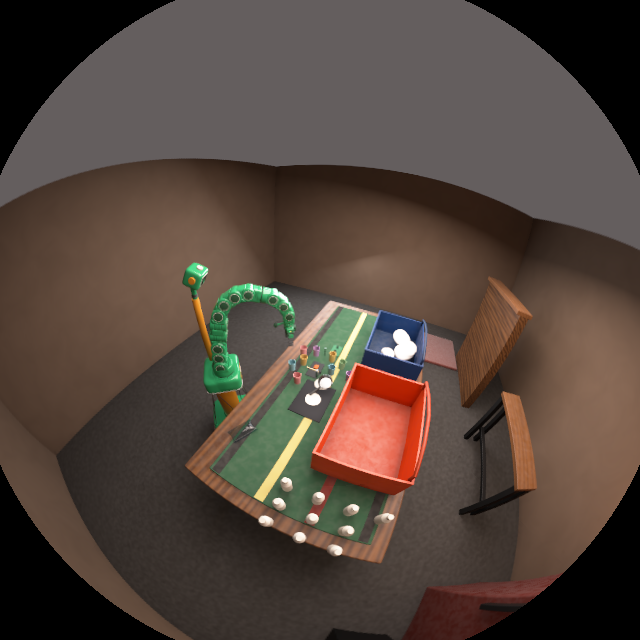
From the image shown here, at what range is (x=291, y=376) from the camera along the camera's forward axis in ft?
5.289

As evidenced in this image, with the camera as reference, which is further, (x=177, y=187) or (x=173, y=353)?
(x=173, y=353)

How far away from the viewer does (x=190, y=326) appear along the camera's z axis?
298.7cm

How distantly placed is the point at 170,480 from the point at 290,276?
4405mm

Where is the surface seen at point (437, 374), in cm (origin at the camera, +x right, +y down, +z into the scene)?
(173.6, 80.5, 272.6)

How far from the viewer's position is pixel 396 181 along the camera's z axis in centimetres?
291.6

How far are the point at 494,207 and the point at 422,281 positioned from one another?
200.9cm

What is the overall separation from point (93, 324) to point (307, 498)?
2.744 meters

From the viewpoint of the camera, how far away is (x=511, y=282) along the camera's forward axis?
2.767 metres

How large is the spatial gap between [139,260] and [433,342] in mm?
4563

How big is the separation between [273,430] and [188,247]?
2.717 metres

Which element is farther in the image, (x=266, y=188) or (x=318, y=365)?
(x=266, y=188)

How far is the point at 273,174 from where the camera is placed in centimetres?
358.3

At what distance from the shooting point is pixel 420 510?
1207 mm

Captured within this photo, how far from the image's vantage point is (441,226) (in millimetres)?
2979

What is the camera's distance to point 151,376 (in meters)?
2.212

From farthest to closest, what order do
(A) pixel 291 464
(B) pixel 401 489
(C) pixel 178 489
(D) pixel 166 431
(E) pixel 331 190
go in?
(E) pixel 331 190 → (D) pixel 166 431 → (C) pixel 178 489 → (A) pixel 291 464 → (B) pixel 401 489

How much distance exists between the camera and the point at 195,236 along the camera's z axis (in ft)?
8.437

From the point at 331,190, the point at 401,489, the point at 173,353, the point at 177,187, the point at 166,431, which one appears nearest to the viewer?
the point at 401,489

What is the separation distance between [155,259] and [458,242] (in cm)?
465.9

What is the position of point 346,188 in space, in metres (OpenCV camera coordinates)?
(0.482, -2.393, 3.322)

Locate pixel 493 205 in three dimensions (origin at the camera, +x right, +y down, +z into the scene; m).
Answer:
(2.932, -1.935, 2.346)

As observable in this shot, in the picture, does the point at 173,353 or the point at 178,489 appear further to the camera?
the point at 173,353
